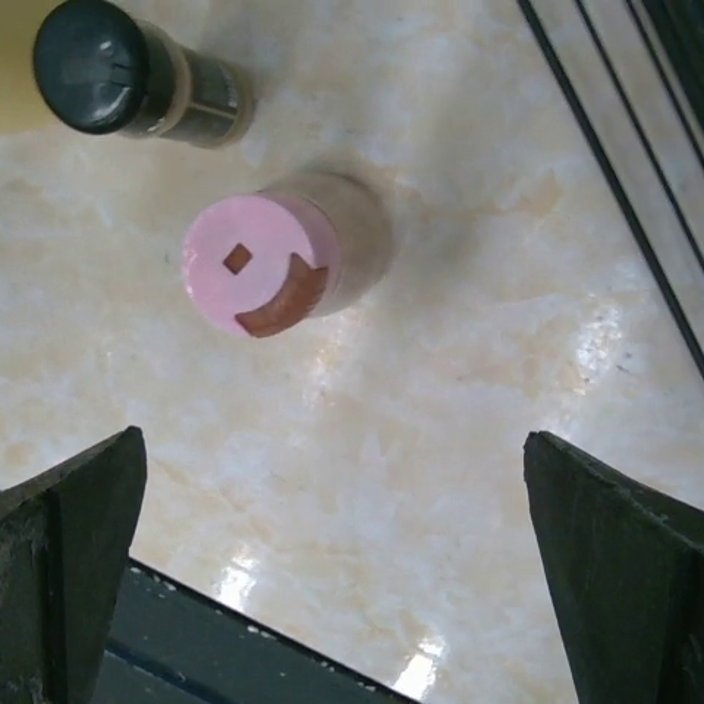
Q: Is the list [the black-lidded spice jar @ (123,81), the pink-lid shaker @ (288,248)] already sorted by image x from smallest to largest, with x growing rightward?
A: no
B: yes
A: B
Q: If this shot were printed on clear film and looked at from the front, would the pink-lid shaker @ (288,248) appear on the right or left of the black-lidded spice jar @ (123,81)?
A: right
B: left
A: A
